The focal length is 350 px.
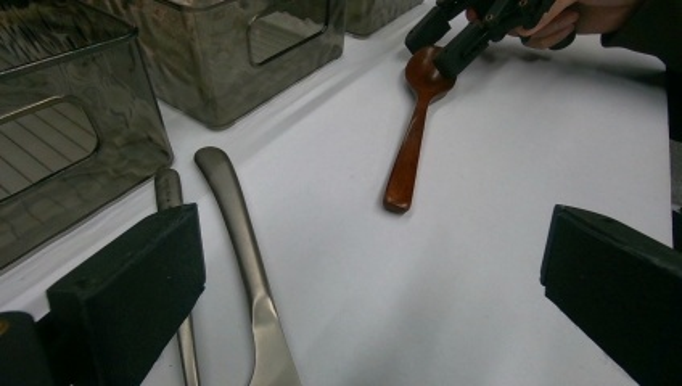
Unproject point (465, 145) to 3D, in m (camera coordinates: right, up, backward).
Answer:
(0.086, 0.033, -0.240)

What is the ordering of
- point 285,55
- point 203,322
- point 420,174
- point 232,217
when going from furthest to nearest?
point 285,55 → point 420,174 → point 232,217 → point 203,322

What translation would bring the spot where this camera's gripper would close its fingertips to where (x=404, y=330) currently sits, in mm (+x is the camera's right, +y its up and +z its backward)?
(18, -52, -37)

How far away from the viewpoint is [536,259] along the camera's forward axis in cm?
18.1

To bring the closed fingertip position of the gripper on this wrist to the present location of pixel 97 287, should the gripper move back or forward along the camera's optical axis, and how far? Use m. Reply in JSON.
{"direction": "back", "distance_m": 0.058}

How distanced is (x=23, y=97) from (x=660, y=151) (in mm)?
373

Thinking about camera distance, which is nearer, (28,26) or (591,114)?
(28,26)

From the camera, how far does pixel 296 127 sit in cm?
23.8

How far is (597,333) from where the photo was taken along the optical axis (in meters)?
0.07

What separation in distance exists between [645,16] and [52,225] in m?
0.42

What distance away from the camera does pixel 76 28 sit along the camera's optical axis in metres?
0.18

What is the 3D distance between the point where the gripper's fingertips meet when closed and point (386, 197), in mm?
79

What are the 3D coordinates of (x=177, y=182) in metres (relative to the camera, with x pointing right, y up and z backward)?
(-0.091, 0.006, -0.193)

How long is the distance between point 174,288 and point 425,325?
0.369 feet

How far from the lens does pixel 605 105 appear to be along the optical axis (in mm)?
293

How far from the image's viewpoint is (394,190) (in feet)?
0.64

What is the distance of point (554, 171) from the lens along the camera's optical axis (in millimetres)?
230

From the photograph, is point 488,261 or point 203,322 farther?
point 488,261

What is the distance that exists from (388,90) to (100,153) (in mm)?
201

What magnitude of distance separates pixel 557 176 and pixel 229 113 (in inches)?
8.56

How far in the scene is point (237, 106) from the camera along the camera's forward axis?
8.98 inches

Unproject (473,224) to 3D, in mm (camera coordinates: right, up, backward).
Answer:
(74, -17, -194)

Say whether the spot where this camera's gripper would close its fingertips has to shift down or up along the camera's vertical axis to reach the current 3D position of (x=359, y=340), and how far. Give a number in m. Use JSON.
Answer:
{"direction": "down", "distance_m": 0.054}

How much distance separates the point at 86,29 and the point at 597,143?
13.08 inches

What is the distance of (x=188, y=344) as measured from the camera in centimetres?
13.7

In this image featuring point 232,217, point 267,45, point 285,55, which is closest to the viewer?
point 232,217

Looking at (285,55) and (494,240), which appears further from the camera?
(285,55)
